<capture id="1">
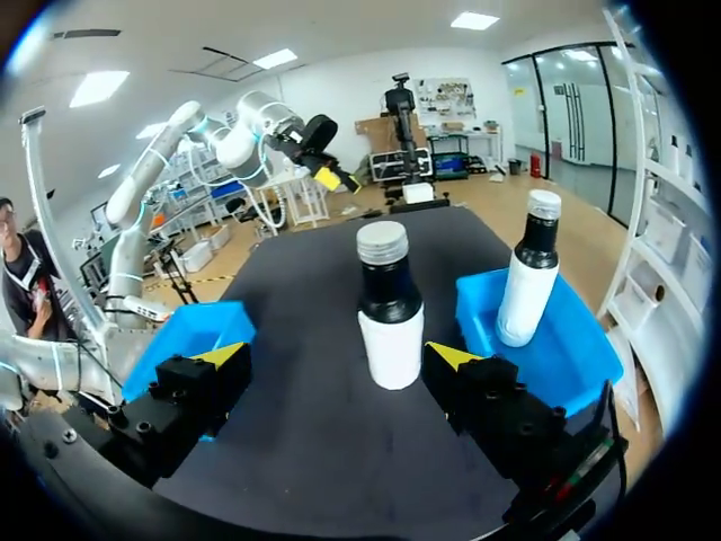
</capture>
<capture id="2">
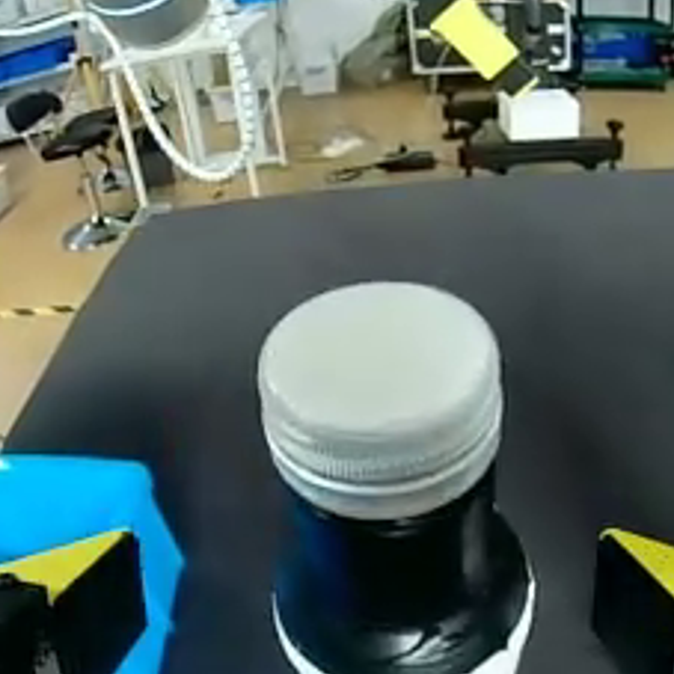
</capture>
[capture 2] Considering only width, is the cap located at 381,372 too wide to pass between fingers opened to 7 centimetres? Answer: No.
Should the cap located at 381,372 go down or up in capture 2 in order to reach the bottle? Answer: Down.
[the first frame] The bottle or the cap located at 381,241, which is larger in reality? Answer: The bottle.
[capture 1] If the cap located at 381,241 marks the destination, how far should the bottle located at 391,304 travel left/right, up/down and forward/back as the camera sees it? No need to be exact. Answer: 1 centimetre left; 5 centimetres up; 2 centimetres back.
